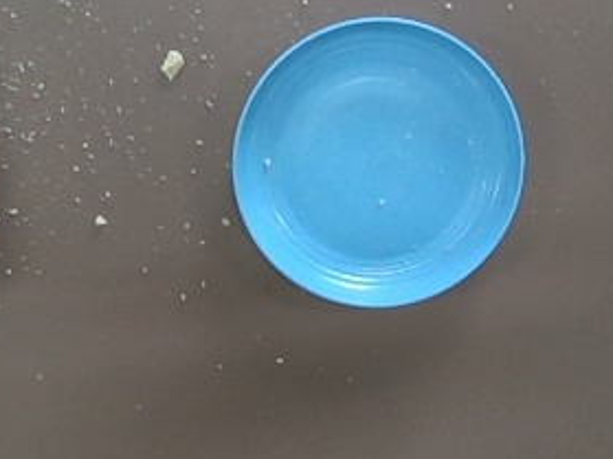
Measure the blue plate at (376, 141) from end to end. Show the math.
Real size: about 19.7 cm
Edge pixels: (233, 162), (524, 162)
Apparent size = 524 - 233 = 291 px
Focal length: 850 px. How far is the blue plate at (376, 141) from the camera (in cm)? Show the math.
Depth = focal length * real size / apparent size = 850 * 19.7 / 291 = 57.5 cm
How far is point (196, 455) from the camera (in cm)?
63.2
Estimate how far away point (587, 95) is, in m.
0.594
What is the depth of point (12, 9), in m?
0.582
